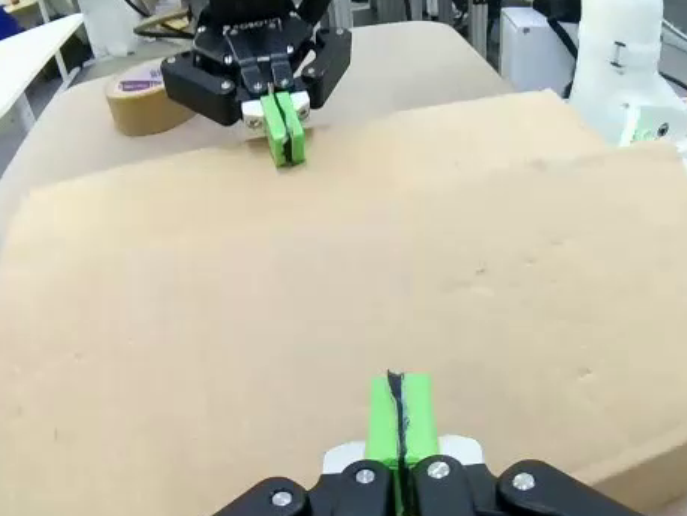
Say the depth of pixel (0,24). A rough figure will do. Roughly 2.50 m from the viewpoint.
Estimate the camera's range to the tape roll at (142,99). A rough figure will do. The depth is 0.54 m.
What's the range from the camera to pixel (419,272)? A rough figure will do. That's 0.21 m.
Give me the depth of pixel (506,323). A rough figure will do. The camera is 0.20 m from pixel (506,323).
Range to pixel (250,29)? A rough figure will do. I'd say 0.33 m.
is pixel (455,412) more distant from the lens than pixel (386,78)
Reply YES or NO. NO.
